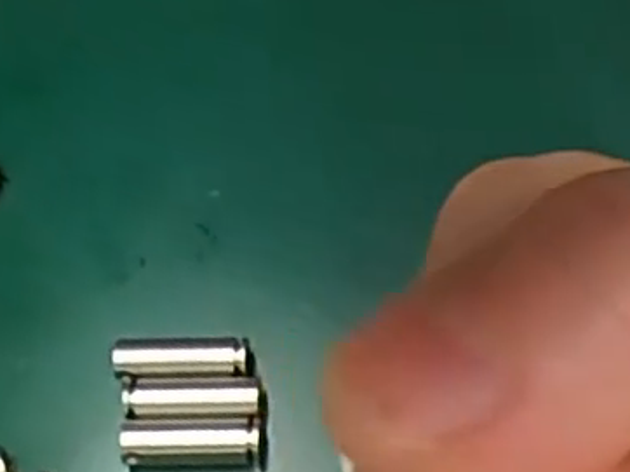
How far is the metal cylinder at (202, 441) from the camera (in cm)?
18.9
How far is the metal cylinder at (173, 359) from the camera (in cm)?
19.7
